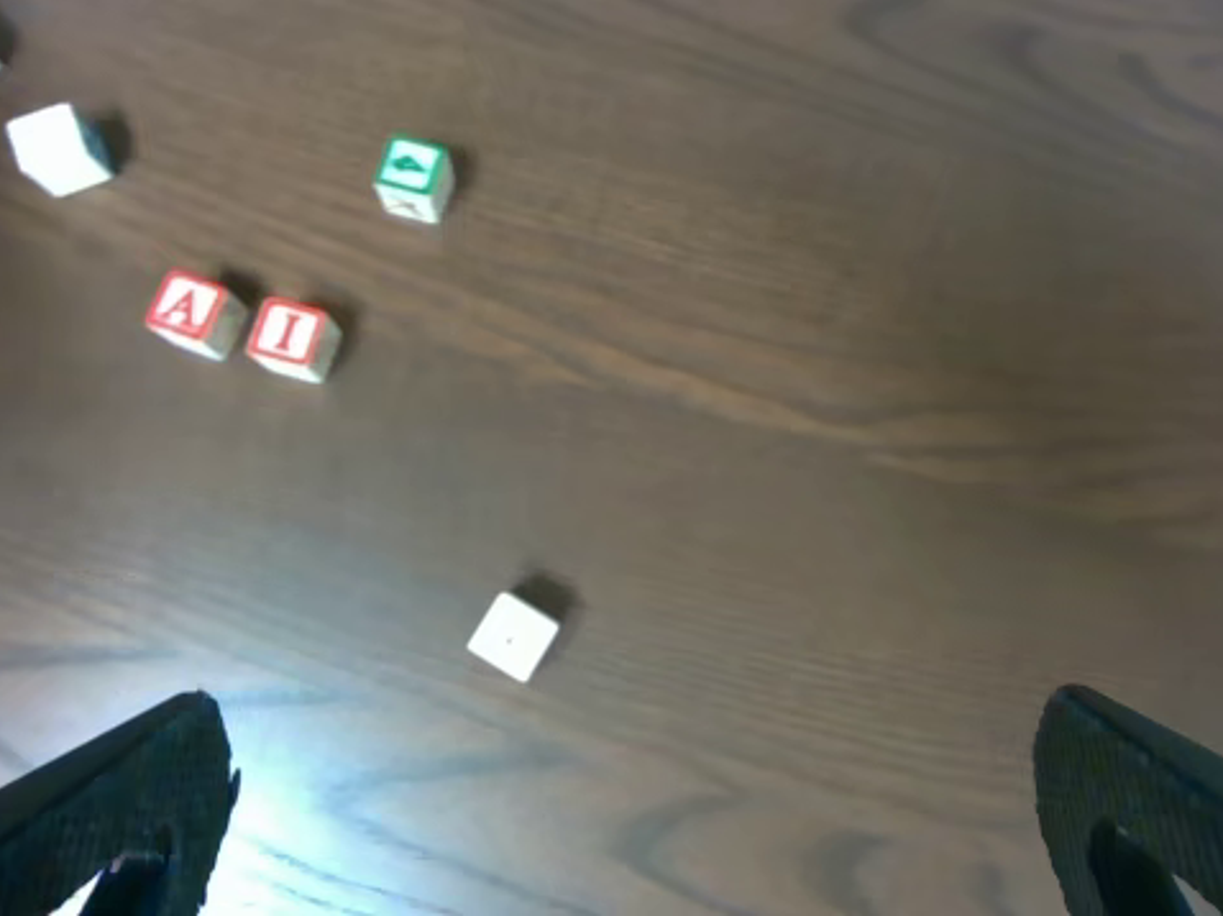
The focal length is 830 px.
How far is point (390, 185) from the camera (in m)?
0.417
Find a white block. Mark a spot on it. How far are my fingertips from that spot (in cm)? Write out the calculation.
Where the fingertips would meet: pixel (617, 756), depth ≈ 9.5 cm
White block: pixel (510, 643), depth ≈ 37.8 cm
Ahead = object depth - fingertip depth = 37.8 - 9.5 = 28.3 cm
Right of the fingertips ≈ -4.9 cm
Down from the fingertips ≈ 5.3 cm
Straight-line distance = √(ahead² + right² + down²) = √(28.3² + (-4.9)² + 5.3²) = 29.2 cm
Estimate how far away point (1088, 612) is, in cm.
42.4
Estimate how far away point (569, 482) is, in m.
0.423
